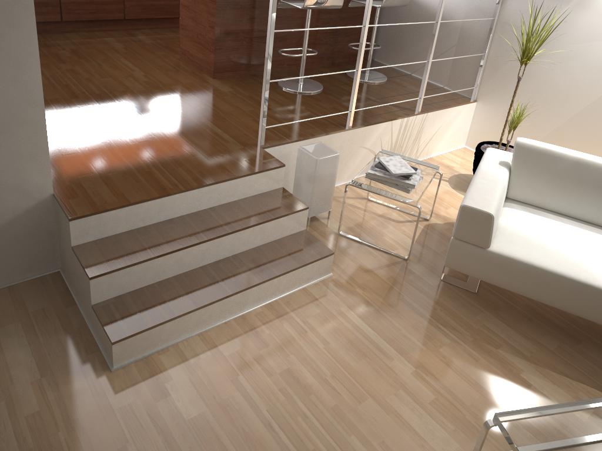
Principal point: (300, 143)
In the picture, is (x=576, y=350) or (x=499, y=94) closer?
(x=576, y=350)

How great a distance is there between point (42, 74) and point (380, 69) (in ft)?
9.95

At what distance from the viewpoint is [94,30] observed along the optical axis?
17.1 feet

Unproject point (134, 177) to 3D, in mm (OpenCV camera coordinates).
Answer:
(-871, 177, 2691)

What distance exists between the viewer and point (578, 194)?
2.88 meters

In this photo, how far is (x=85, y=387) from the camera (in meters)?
2.05

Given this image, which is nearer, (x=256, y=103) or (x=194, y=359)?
(x=194, y=359)

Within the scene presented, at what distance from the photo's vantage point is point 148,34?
535 cm

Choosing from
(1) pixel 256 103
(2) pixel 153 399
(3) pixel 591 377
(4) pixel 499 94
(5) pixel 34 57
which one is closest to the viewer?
(2) pixel 153 399

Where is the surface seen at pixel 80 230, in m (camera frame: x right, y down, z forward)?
(-1.01, 0.40, 2.35)

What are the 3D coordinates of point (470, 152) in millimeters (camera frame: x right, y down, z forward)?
(1521, 88, 4618)

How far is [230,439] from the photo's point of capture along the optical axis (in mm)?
1918

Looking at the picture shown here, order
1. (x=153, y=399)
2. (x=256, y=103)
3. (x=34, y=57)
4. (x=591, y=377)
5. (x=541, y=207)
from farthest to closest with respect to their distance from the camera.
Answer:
1. (x=256, y=103)
2. (x=541, y=207)
3. (x=591, y=377)
4. (x=34, y=57)
5. (x=153, y=399)

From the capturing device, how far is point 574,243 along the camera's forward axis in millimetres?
2671

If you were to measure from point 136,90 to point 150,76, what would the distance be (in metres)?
0.36

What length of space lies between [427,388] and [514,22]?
9.99ft

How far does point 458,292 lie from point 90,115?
250 cm

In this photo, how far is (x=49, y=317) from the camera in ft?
7.71

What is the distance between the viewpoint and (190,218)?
2.67 meters

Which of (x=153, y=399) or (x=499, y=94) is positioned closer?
(x=153, y=399)

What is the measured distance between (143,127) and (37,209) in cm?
95

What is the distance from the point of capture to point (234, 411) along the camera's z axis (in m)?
2.02

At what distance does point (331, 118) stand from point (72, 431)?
2485mm
